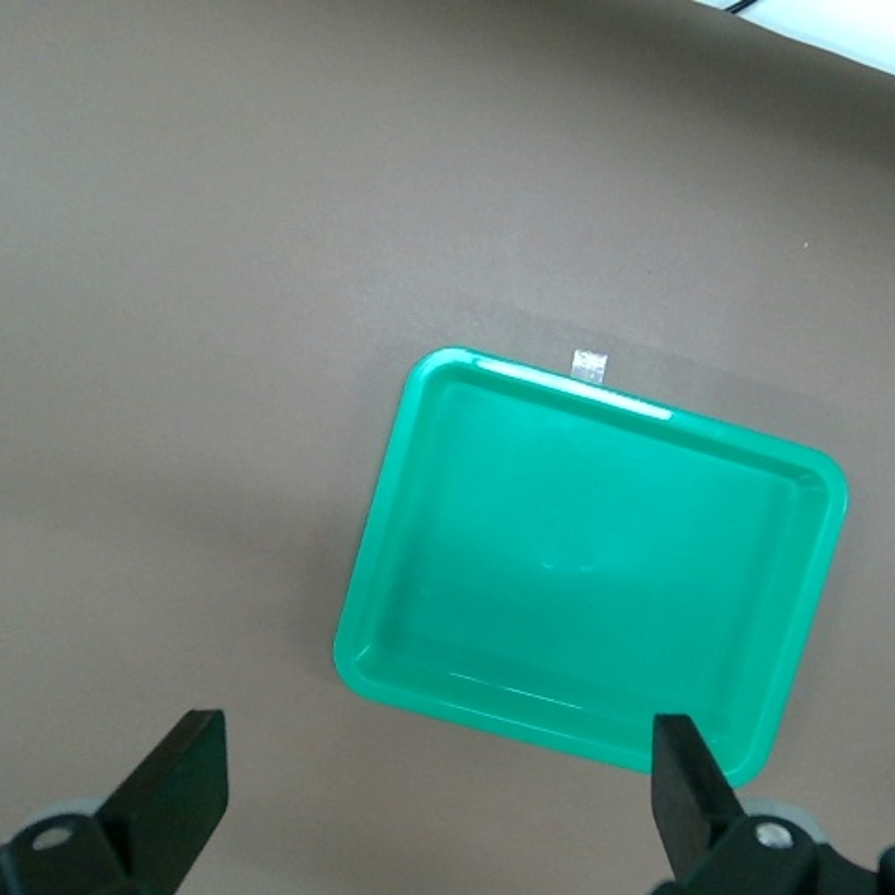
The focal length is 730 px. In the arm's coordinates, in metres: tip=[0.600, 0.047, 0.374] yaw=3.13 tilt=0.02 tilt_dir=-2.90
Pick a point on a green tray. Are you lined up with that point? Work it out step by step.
Green tray: pixel (590, 558)
Spot straight below the gripper: (465, 496)
Gap right in the picture ~ 0.094 m
Gap up in the picture ~ -0.051 m
Picture right, in the arm's axes = (cos(yaw), sin(yaw)) = (cos(3.13), sin(3.13)) = (-1.000, 0.012)
Picture up, in the arm's axes = (-sin(yaw), cos(yaw)) = (-0.012, -1.000)
Move = gap right * picture right + gap up * picture up = 0.094 * (-1.000, 0.012) + (-0.051) * (-0.012, -1.000) = (-0.093, 0.052) m
New position = tip + move = (0.600, 0.047) + (-0.093, 0.052) = (0.507, 0.099) m
Distance to move = sqrt((-0.093)**2 + 0.052**2) = 0.107 m
Lined up (within 0.02 m)? 0.107 >= 0.02, so no
